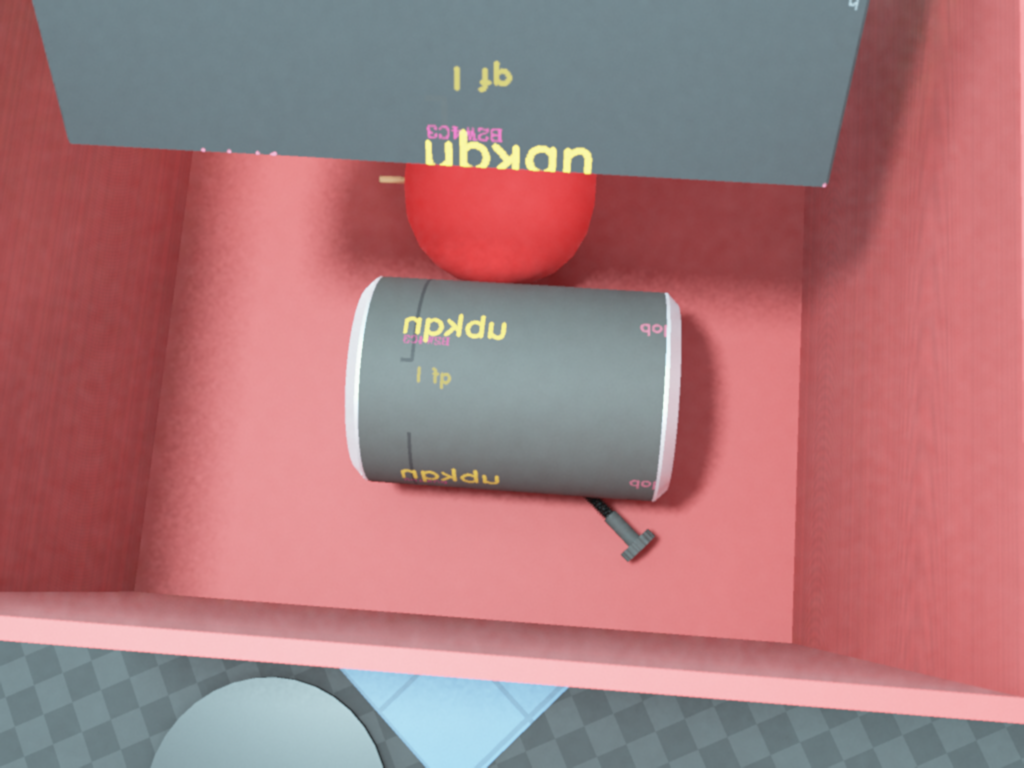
how far away is the can seen at 514,387 from the camera in this shot
Answer:
Approximately 36.1 cm.
how far away is the bolt seen at 621,528 from the camera in this shot
Answer:
Approximately 41.4 cm.
how far away is the spot at 190,345 from the camera in this shot
Answer:
Approximately 44.6 cm.
how far away is the spot at 716,598 from the camera in this shot
Answer:
Approximately 41.7 cm.
how far away is the spot at 347,183 from the camera in this shot
Answer:
Approximately 45.5 cm.
how far away is the spot at 138,408 from the camera in this shot
Answer:
Approximately 42.2 cm.
Estimate depth: the spot at 35,224.
Answer:
Approximately 33.6 cm.
Is the gap between the camera and the spot at 330,130 smaller than 10 cm? (yes/no)
Answer:
No.
